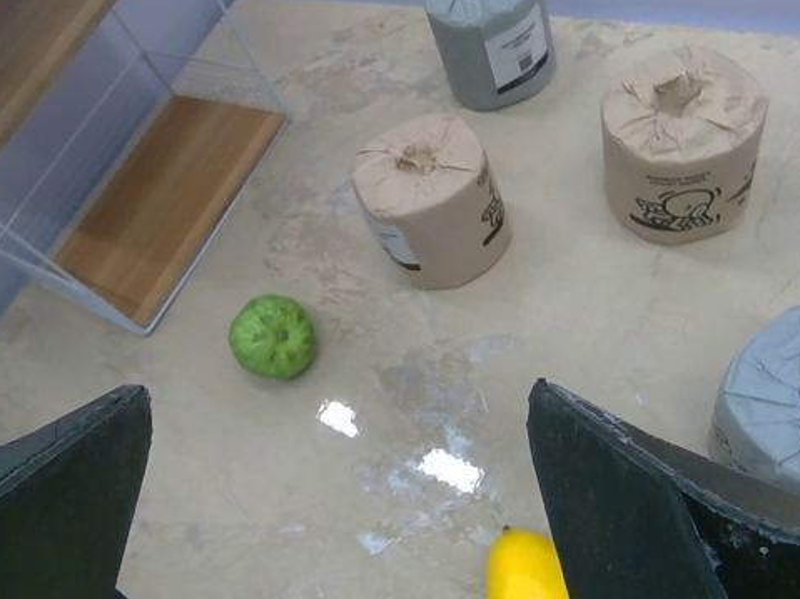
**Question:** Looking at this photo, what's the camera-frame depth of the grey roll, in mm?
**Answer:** 565

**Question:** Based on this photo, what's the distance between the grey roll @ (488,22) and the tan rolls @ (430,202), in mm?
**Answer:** 193

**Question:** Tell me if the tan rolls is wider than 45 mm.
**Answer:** yep

